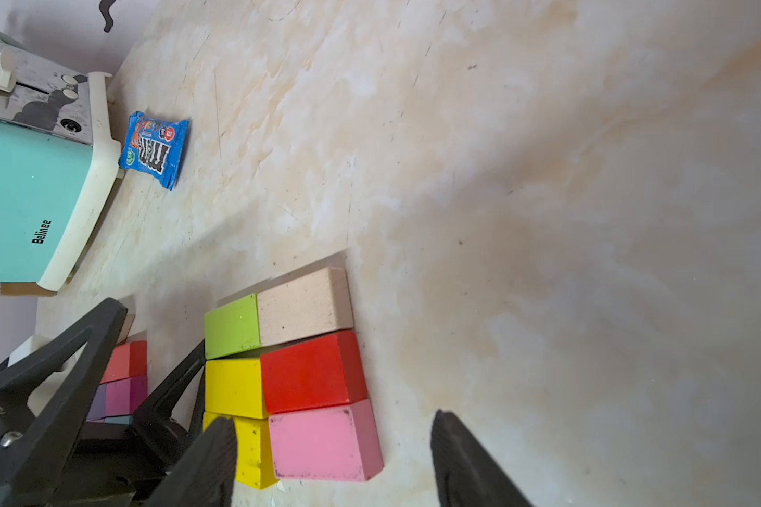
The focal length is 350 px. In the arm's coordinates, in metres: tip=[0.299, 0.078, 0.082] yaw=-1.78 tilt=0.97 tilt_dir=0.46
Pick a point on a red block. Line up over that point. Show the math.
Red block: pixel (311, 375)
Spot straight below the gripper: (448, 397)
Offset right in the image: about -0.065 m
Offset up in the image: about 0.005 m
Image right, in the arm's axes = (cos(yaw), sin(yaw)) = (cos(-1.78), sin(-1.78)) = (-0.208, -0.978)
Image up, in the arm's axes = (-sin(yaw), cos(yaw)) = (0.978, -0.208)
Move = offset right * image right + offset up * image up = -0.065 * (-0.208, -0.978) + 0.005 * (0.978, -0.208) = (0.018, 0.063) m
Goal = tip + move = (0.299, 0.078) + (0.018, 0.063) = (0.317, 0.141) m
Distance to move = sqrt(0.018^2 + 0.063^2) = 0.066 m
Lined up before the move (within 0.02 m)? 0.066 >= 0.02, so no
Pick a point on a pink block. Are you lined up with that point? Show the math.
Pink block: pixel (325, 442)
Spot straight below the gripper: (448, 397)
Offset right in the image: about -0.056 m
Offset up in the image: about -0.023 m
Image right, in the arm's axes = (cos(yaw), sin(yaw)) = (cos(-1.78), sin(-1.78)) = (-0.208, -0.978)
Image up, in the arm's axes = (-sin(yaw), cos(yaw)) = (0.978, -0.208)
Move = offset right * image right + offset up * image up = -0.056 * (-0.208, -0.978) + (-0.023) * (0.978, -0.208) = (-0.011, 0.060) m
Goal = tip + move = (0.299, 0.078) + (-0.011, 0.060) = (0.288, 0.138) m
Distance to move = sqrt((-0.011)^2 + 0.060^2) = 0.061 m
Lined up (within 0.02 m)? 0.061 >= 0.02, so no
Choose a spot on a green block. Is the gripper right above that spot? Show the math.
Green block: pixel (231, 322)
Spot straight below the gripper: (448, 397)
Offset right in the image: about -0.139 m
Offset up in the image: about 0.029 m
Image right, in the arm's axes = (cos(yaw), sin(yaw)) = (cos(-1.78), sin(-1.78)) = (-0.208, -0.978)
Image up, in the arm's axes = (-sin(yaw), cos(yaw)) = (0.978, -0.208)
Move = offset right * image right + offset up * image up = -0.139 * (-0.208, -0.978) + 0.029 * (0.978, -0.208) = (0.057, 0.130) m
Goal = tip + move = (0.299, 0.078) + (0.057, 0.130) = (0.356, 0.208) m
Distance to move = sqrt(0.057^2 + 0.130^2) = 0.142 m
Lined up (within 0.02 m)? 0.142 >= 0.02, so no
